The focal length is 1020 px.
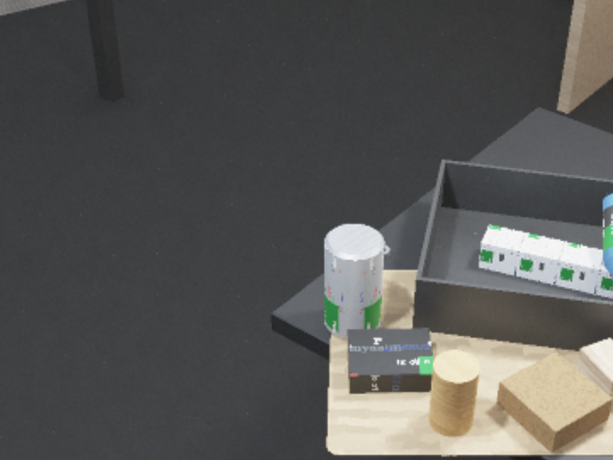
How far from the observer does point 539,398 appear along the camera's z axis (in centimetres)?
104.8

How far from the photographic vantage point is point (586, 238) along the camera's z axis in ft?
4.347

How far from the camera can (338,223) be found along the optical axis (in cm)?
242.2

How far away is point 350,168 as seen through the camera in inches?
102.93

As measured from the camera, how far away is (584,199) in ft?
4.357

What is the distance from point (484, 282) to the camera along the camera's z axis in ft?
4.108

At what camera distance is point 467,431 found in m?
1.056

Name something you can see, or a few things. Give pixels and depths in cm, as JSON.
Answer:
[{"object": "cylinder", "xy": [454, 392], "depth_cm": 101.4}, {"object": "box", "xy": [554, 401], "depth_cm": 104.4}]
